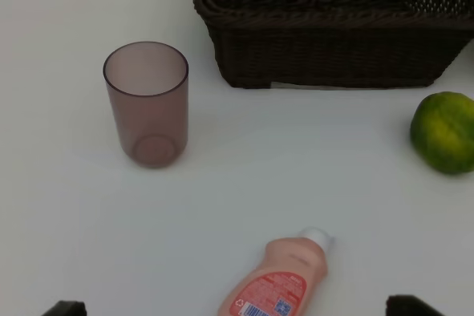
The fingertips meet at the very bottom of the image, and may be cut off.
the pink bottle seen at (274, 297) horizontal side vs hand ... Right.
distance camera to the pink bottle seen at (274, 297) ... 36 centimetres.
